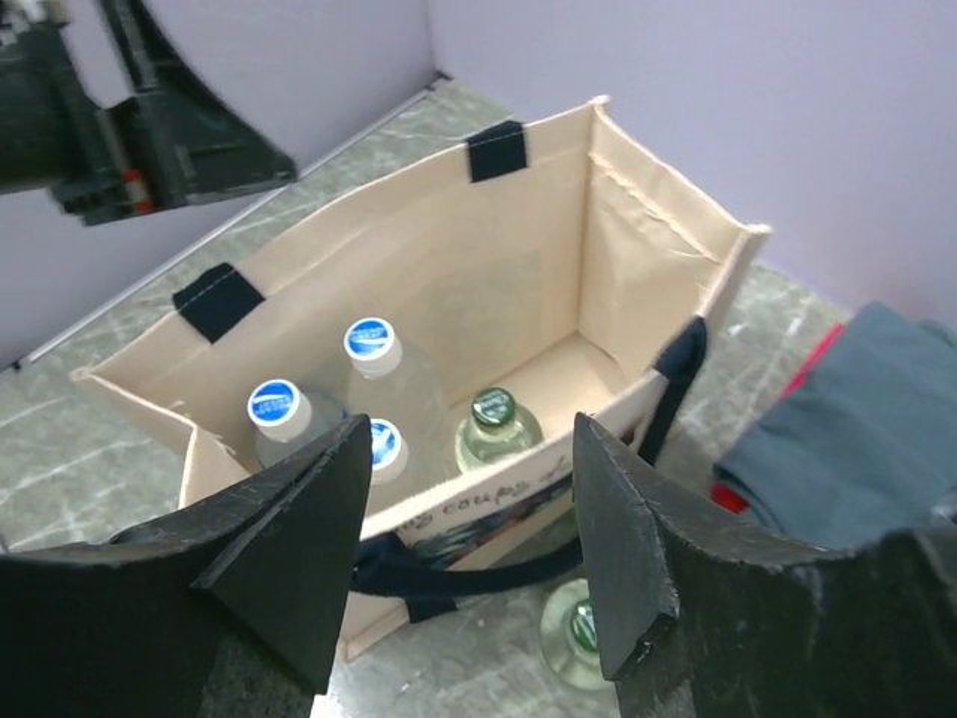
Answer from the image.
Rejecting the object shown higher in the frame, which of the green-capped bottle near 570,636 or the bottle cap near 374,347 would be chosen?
The green-capped bottle.

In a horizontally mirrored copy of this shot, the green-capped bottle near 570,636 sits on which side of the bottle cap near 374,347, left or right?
Left.

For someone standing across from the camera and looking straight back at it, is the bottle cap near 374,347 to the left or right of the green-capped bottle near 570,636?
Right.

